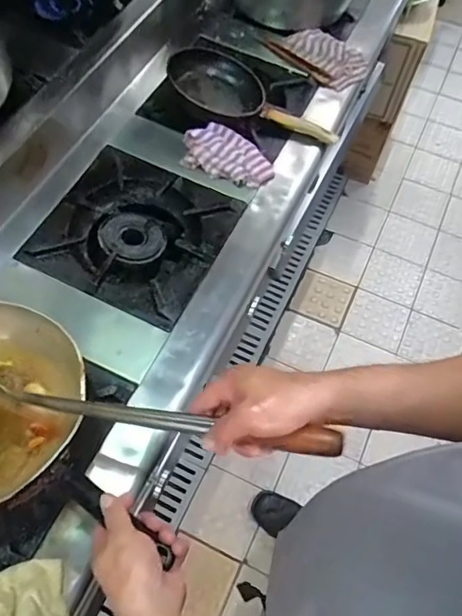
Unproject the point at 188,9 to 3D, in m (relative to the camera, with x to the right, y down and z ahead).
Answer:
(-0.100, -0.677, 1.152)

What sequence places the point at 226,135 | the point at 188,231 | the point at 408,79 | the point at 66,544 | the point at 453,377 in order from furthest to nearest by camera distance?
1. the point at 408,79
2. the point at 226,135
3. the point at 188,231
4. the point at 66,544
5. the point at 453,377

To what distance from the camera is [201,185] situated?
96.5 cm

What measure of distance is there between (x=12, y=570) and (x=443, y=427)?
53.0cm

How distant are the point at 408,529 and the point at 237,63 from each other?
3.490 ft

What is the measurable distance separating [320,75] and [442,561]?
1.11 meters

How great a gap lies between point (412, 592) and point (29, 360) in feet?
1.93

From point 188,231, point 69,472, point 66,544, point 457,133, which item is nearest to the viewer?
point 69,472

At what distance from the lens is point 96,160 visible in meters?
0.94

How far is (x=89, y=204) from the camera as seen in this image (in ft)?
2.94

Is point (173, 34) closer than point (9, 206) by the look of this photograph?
No

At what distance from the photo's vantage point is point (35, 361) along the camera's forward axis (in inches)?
27.41

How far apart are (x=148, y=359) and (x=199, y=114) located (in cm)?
52.5

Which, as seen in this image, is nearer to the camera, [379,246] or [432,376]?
[432,376]

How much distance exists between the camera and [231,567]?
1.32 m

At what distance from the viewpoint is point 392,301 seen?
5.989ft

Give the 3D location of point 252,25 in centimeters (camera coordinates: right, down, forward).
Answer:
(4.7, -66.7, 120.4)

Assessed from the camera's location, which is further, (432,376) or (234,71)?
(234,71)

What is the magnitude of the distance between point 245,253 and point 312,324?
89.0 cm

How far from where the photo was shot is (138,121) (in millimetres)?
1019

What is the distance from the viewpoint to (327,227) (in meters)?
1.96

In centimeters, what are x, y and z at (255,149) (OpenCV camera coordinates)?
(4.4, -30.6, 97.6)

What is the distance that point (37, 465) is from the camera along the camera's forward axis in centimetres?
62.1
